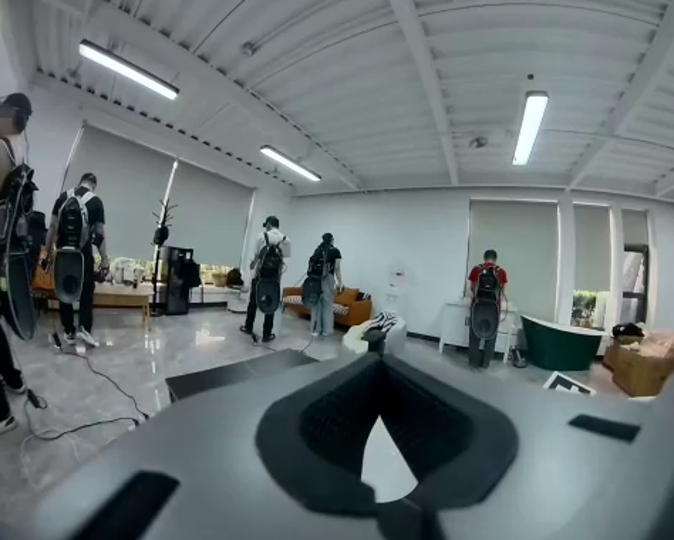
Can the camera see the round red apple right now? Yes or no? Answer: no
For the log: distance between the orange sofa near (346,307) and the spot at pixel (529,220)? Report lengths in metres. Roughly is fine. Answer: roughly 3.3 metres
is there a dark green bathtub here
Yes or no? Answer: yes
